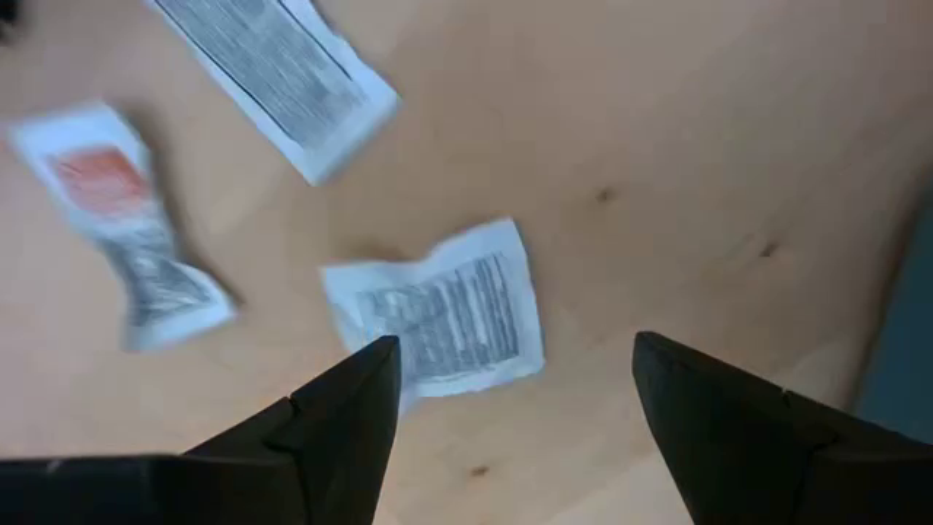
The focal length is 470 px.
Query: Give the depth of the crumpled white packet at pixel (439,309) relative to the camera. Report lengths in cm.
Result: 13.3
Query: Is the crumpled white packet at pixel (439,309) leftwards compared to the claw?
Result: yes
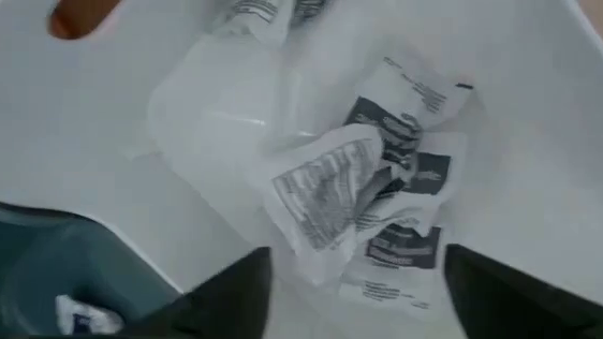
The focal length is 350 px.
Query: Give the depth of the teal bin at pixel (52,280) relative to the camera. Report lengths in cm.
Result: 18.9
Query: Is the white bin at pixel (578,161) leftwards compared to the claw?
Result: no
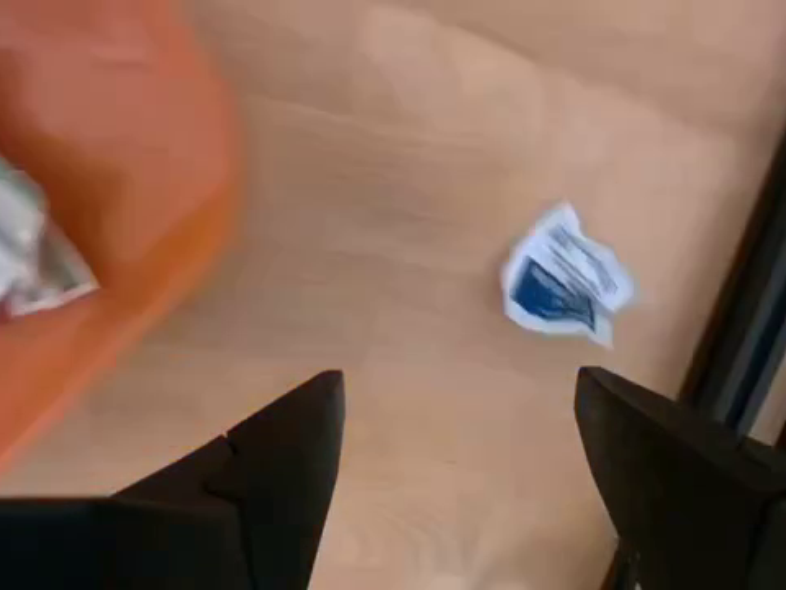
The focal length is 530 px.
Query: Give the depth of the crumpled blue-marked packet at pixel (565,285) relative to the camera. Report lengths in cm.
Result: 20.2
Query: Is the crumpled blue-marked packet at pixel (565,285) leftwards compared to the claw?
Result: no
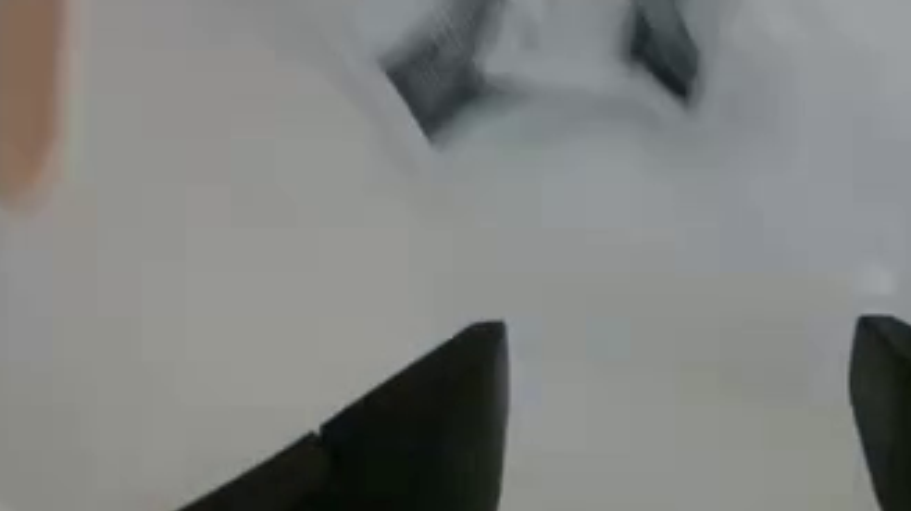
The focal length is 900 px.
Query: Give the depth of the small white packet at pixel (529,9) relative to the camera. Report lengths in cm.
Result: 17.0
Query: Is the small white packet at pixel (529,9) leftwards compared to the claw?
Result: yes
